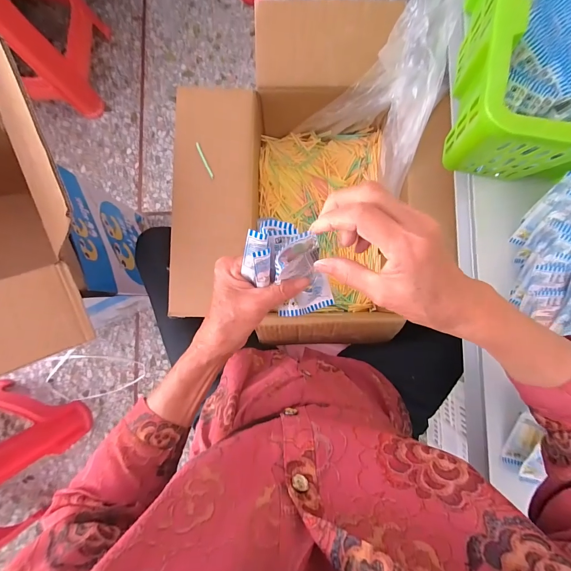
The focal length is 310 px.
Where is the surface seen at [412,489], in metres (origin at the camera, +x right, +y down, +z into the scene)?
(0.098, 0.157, 0.241)

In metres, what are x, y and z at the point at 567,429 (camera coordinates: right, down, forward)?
(0.252, 0.128, 0.274)

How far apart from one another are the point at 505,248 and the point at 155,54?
133.5cm

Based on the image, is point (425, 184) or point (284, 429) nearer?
point (284, 429)

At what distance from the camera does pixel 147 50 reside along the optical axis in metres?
1.149

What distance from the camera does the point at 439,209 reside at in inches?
19.32

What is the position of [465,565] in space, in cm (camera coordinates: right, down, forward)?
(11.3, 17.5, 19.6)

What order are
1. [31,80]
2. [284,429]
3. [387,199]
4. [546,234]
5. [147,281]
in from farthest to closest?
[31,80] > [147,281] > [546,234] > [284,429] > [387,199]

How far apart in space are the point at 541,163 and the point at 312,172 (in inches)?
16.75

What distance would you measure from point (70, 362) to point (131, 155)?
755 millimetres

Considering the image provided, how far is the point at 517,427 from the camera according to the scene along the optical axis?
402 millimetres

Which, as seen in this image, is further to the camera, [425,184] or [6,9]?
[6,9]

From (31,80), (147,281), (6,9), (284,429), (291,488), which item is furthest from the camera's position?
(31,80)

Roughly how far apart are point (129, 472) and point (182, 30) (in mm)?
1427

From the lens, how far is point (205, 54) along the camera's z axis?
113.9cm

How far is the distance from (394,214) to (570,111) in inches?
12.55

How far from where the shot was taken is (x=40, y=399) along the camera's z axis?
1.075 metres

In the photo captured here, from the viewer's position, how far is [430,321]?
0.740 ft

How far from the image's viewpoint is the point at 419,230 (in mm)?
199

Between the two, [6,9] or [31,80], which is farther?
[31,80]

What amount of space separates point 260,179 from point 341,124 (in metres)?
0.197

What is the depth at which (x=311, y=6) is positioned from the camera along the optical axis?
483 millimetres

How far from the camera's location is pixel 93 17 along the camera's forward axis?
3.673 feet
